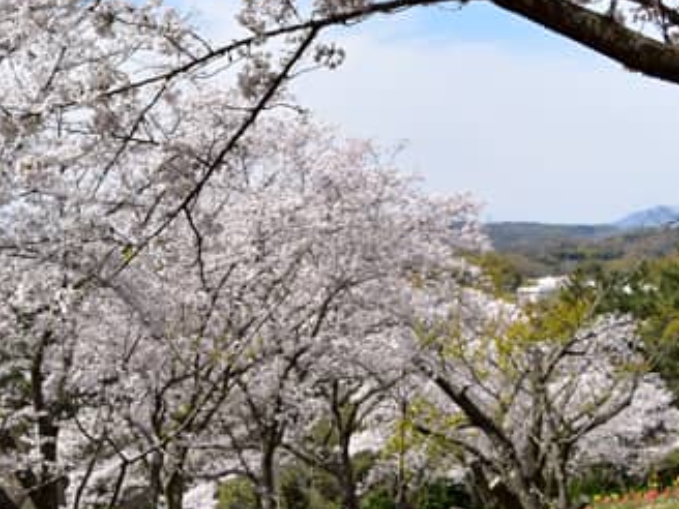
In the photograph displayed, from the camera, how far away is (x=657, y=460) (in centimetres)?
3155

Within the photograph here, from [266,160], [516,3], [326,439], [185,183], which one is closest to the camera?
[516,3]

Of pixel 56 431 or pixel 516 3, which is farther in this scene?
pixel 56 431

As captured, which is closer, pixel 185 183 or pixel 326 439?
pixel 185 183

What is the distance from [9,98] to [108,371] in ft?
11.4

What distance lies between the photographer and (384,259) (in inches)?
619

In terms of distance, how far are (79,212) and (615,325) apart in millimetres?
12265

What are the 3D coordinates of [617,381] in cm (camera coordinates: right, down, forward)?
(341, 157, 1397)

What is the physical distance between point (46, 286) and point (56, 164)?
7.16m

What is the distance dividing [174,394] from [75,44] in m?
4.55

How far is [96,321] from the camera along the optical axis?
1337 cm

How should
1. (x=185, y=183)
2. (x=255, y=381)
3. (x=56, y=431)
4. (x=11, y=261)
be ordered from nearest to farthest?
(x=185, y=183) < (x=11, y=261) < (x=56, y=431) < (x=255, y=381)

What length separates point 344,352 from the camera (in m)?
16.8

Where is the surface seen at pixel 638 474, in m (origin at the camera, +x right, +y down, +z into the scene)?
(7.76, 5.77, 29.82)

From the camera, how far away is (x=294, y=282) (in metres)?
14.1

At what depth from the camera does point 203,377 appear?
9921 mm

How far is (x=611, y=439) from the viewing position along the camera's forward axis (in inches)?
996

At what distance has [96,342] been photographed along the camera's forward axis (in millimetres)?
13712

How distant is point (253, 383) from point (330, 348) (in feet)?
4.20

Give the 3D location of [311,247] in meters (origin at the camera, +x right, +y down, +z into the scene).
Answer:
(-0.40, -0.10, 14.25)

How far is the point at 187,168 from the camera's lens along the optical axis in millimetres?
4363

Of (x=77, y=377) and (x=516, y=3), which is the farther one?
(x=77, y=377)

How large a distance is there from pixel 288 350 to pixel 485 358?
3573 millimetres
